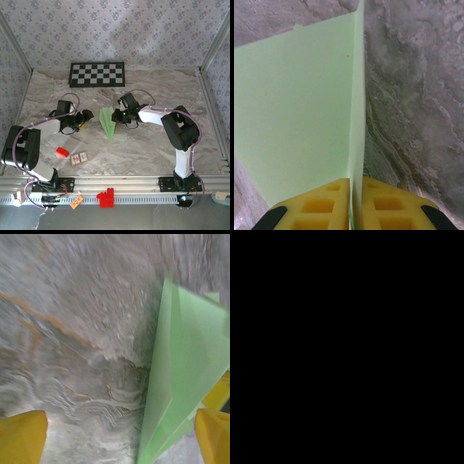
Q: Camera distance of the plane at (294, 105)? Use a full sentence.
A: Judging by eye, the plane at (294, 105) is 6 in from the camera.
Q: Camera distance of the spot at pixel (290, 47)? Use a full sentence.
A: Judging by eye, the spot at pixel (290, 47) is 6 in from the camera.
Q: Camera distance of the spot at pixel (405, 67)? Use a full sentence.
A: Judging by eye, the spot at pixel (405, 67) is 4 in from the camera.
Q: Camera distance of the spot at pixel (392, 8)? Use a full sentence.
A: Judging by eye, the spot at pixel (392, 8) is 4 in from the camera.
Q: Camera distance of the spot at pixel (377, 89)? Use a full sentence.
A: Judging by eye, the spot at pixel (377, 89) is 4 in from the camera.
